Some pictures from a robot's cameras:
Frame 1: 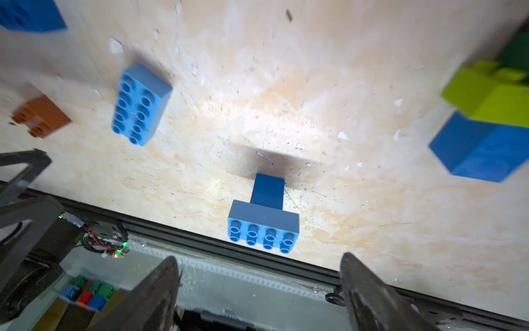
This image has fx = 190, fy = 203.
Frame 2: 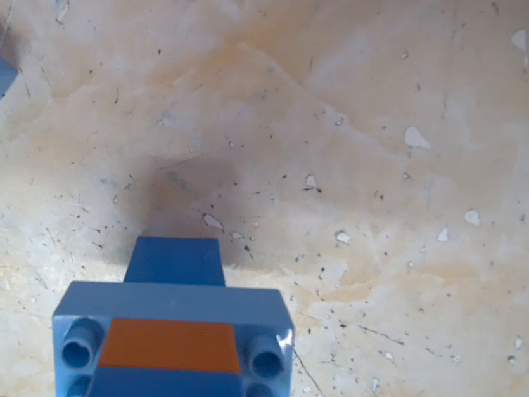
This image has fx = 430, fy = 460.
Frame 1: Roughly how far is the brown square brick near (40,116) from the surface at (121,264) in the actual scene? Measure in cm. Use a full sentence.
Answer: From the brown square brick near (40,116) to the surface at (121,264) it is 44.8 cm.
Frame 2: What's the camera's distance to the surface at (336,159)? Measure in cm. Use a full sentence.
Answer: The picture puts the surface at (336,159) at a depth of 16.7 cm.
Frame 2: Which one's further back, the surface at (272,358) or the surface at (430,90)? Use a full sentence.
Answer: For the surface at (272,358) versus the surface at (430,90), the deeper object is the surface at (430,90).
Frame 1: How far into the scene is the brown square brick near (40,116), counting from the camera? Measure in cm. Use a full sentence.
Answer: The brown square brick near (40,116) sits 18.5 cm from the camera.
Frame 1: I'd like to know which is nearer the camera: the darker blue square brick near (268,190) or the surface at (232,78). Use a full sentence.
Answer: Between the darker blue square brick near (268,190) and the surface at (232,78), the lens is nearest to the surface at (232,78).
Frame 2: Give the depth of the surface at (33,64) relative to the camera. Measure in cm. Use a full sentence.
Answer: The surface at (33,64) lies at roughly 14.0 cm from the camera.
